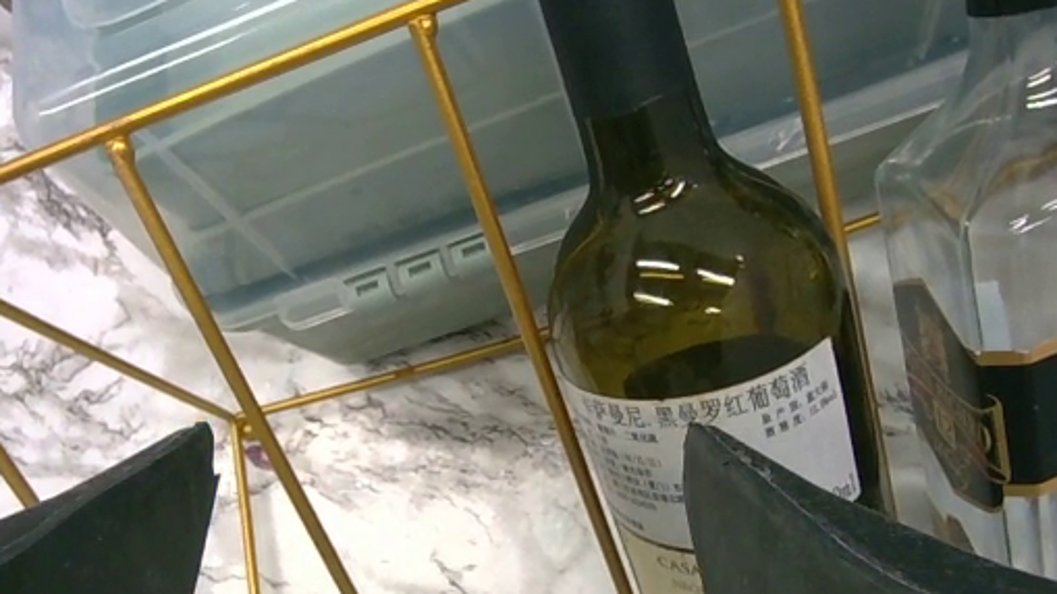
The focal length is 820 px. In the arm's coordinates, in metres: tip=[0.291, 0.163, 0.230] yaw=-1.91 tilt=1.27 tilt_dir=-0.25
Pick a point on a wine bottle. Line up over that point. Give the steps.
Wine bottle: pixel (700, 293)
Going straight down, the gripper lands at: (606, 574)
Offset right in the picture ≈ 0.048 m
Offset up in the picture ≈ 0.037 m
Picture right, in the arm's axes = (cos(yaw), sin(yaw)) = (cos(-1.91), sin(-1.91)) = (-0.333, -0.943)
Picture up, in the arm's axes = (-sin(yaw), cos(yaw)) = (0.943, -0.333)
Move = offset right * picture right + offset up * picture up = 0.048 * (-0.333, -0.943) + 0.037 * (0.943, -0.333) = (0.019, -0.058) m
Target = tip + move = (0.291, 0.163) + (0.019, -0.058) = (0.310, 0.105) m
Distance to move = sqrt(0.019^2 + (-0.058)^2) = 0.061 m
Lined up before moving (within 0.02 m)? 0.061 >= 0.02, so no
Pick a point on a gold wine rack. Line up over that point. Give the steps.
Gold wine rack: pixel (418, 17)
Going straight down, the gripper lands at: (606, 574)
Offset right in the picture ≈ -0.008 m
Offset up in the picture ≈ 0.106 m
Picture right, in the arm's axes = (cos(yaw), sin(yaw)) = (cos(-1.91), sin(-1.91)) = (-0.333, -0.943)
Picture up, in the arm's axes = (-sin(yaw), cos(yaw)) = (0.943, -0.333)
Move = offset right * picture right + offset up * picture up = -0.008 * (-0.333, -0.943) + 0.106 * (0.943, -0.333) = (0.103, -0.028) m
Target = tip + move = (0.291, 0.163) + (0.103, -0.028) = (0.394, 0.135) m
Distance to move = sqrt(0.103^2 + (-0.028)^2) = 0.107 m
Lined up before moving (within 0.02 m)? 0.107 >= 0.02, so no
